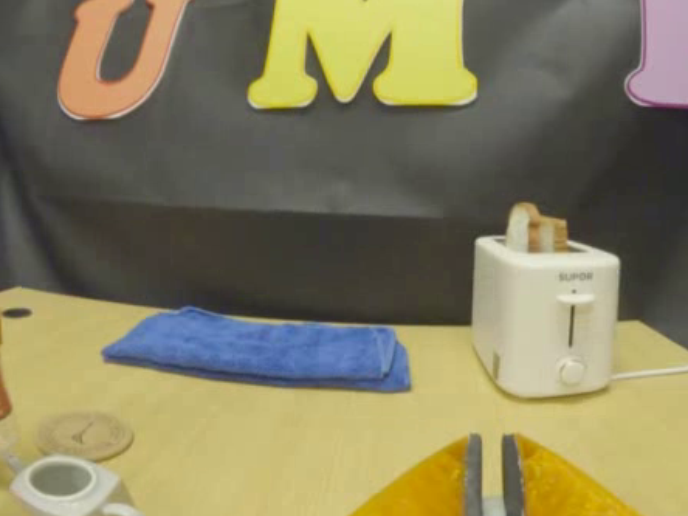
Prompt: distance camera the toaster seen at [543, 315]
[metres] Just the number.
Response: 0.431

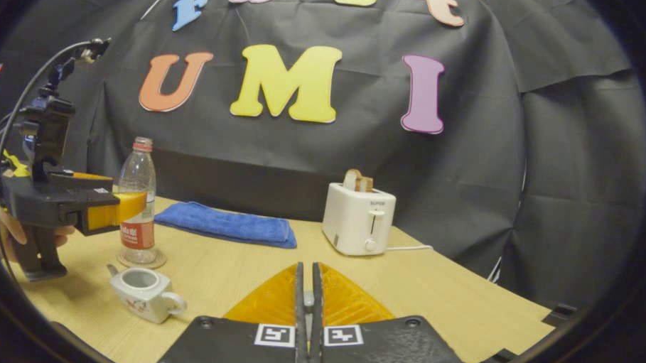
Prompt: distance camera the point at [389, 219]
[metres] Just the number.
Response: 0.486

